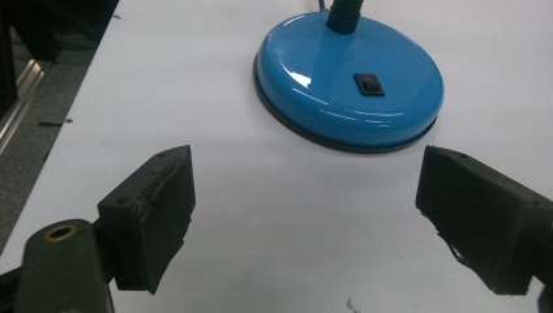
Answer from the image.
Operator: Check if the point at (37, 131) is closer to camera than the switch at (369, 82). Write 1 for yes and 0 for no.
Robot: 0
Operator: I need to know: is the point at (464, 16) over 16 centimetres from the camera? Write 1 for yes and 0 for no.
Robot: 1
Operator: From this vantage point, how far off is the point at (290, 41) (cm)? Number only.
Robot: 20.6
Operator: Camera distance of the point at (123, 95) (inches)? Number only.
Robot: 7.3
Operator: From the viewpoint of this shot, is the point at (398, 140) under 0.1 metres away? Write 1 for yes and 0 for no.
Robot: 0
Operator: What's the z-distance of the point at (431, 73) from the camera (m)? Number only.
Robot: 0.204
